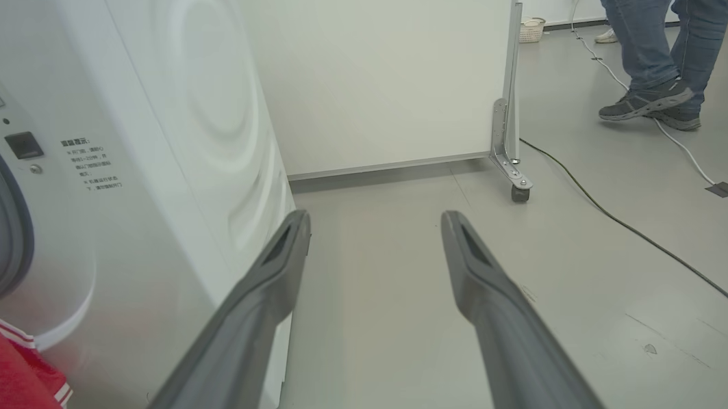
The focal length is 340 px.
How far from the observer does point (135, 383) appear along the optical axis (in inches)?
17.11

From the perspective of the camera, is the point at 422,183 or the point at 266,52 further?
the point at 422,183

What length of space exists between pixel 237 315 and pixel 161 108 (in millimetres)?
315

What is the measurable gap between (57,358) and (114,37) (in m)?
0.389

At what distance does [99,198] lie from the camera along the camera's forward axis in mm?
284

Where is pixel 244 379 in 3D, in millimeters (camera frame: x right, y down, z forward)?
(-22, 32, 60)

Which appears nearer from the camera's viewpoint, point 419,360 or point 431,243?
point 419,360

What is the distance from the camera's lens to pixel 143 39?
29.8 cm

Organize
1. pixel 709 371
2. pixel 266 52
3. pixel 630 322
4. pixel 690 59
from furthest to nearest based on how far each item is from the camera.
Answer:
pixel 690 59 → pixel 266 52 → pixel 630 322 → pixel 709 371

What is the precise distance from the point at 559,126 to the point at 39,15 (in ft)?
4.867

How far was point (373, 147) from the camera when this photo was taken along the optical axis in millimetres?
956

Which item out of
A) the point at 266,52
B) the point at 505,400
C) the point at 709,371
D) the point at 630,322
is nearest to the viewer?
the point at 505,400

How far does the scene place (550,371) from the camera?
0.060 metres

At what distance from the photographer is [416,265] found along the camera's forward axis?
2.547 ft

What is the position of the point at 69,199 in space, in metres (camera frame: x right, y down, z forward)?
(-0.268, -0.005, 0.300)

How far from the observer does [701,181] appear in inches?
34.90

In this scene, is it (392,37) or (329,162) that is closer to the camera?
(392,37)

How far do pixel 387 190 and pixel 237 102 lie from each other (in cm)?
61.6

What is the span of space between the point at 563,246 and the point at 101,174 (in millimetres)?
836

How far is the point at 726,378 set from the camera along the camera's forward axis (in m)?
0.469

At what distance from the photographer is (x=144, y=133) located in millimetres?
286

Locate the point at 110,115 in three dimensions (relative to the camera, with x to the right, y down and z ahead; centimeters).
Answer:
(-19.2, -6.8, 25.2)

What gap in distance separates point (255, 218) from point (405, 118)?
54.3 centimetres
